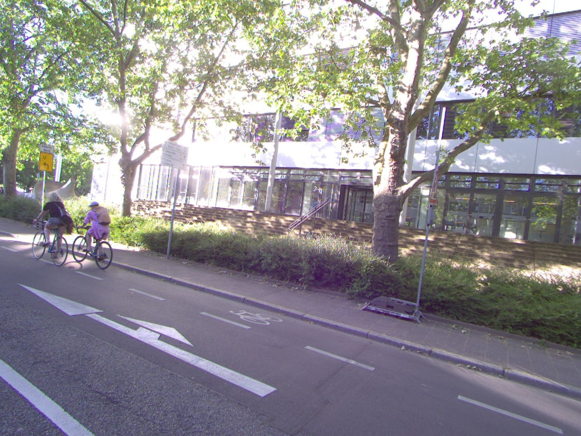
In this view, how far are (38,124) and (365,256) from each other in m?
20.1

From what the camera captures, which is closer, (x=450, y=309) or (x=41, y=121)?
(x=450, y=309)

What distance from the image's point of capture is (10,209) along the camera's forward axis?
16874 mm

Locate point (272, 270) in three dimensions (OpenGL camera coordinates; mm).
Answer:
(-477, -1348, -9434)

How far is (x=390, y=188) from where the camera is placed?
28.8ft

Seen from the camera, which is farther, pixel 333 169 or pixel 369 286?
pixel 333 169

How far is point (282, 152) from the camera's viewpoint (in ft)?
81.6

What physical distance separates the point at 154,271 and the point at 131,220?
530 centimetres

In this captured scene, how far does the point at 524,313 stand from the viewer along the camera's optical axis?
688cm

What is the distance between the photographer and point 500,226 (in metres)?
18.4

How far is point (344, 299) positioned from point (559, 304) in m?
4.15

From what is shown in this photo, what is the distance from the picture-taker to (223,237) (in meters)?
11.3

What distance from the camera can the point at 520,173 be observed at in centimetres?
1805

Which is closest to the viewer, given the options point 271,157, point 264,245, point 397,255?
point 397,255

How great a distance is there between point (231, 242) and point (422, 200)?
1389 cm

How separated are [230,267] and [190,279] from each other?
5.86 feet

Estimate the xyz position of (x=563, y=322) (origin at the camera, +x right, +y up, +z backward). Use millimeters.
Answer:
(4980, -1844, -6719)

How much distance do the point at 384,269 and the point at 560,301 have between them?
3.39m

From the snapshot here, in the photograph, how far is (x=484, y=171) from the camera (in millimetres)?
18803

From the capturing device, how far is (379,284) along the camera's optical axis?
8.16 m

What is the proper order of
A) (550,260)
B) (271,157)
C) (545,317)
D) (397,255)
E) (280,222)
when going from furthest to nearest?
(271,157), (280,222), (550,260), (397,255), (545,317)

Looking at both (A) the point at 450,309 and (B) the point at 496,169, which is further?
(B) the point at 496,169

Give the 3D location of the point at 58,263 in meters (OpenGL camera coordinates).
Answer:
(-5.51, -1.05, -8.25)
